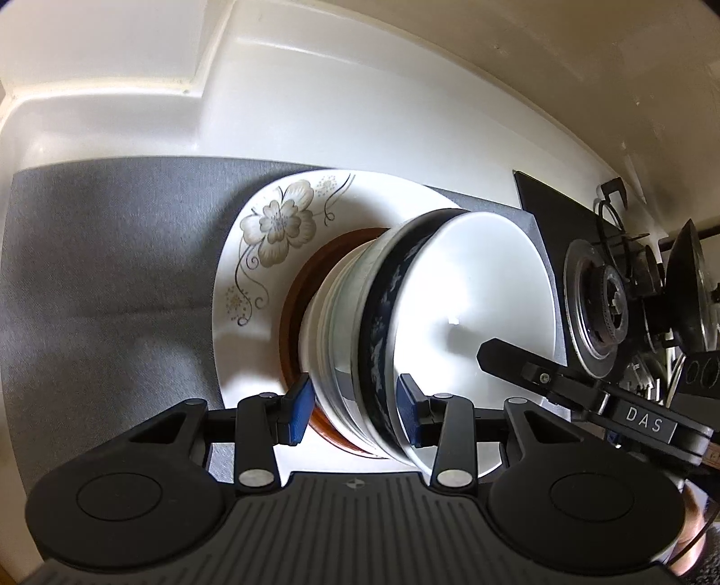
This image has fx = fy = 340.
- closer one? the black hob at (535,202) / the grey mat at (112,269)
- The grey mat is the nearer one.
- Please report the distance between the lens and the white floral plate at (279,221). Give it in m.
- About 0.191 m.
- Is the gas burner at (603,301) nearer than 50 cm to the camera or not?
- Yes
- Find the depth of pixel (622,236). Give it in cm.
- 55.9 cm, roughly.
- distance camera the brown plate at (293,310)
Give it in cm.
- It's roughly 19.1 cm from the lens.
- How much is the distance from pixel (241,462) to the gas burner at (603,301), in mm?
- About 465 mm apart.
